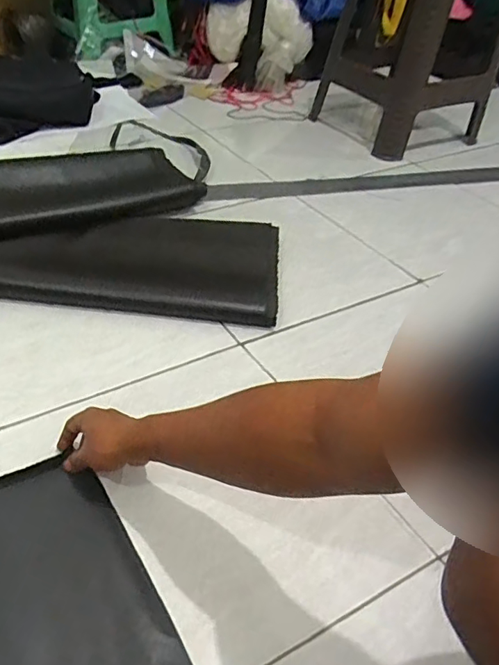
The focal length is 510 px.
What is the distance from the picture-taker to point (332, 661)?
46.8 cm

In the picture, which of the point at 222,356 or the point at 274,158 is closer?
the point at 222,356

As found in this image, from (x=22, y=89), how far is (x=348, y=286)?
39.01 inches

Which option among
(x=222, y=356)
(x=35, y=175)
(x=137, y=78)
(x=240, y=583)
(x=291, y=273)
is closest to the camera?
(x=240, y=583)

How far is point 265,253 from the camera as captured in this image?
948 mm

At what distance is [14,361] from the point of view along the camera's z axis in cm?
70.9

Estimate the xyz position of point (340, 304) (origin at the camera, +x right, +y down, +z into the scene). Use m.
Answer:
(0.157, -0.044, 0.960)

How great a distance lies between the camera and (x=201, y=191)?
111.0 cm

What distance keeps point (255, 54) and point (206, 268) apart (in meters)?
1.104

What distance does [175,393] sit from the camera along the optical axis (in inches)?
26.68

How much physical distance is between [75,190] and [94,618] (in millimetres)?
887

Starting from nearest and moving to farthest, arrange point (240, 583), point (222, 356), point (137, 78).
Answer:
1. point (240, 583)
2. point (222, 356)
3. point (137, 78)

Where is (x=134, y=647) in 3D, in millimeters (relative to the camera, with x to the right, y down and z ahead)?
(-108, 296, 442)

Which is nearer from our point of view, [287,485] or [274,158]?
[287,485]

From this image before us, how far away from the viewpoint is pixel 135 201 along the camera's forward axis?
1.070 metres

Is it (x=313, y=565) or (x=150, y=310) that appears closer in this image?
(x=313, y=565)

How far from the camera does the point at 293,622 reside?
0.491 meters

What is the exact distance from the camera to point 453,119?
5.275ft

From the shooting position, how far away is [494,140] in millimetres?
1603

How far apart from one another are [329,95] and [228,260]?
3.421ft

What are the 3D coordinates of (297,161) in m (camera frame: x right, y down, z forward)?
(0.107, -0.416, 1.364)

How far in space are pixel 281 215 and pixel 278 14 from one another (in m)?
0.873

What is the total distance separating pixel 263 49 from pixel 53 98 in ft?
2.236
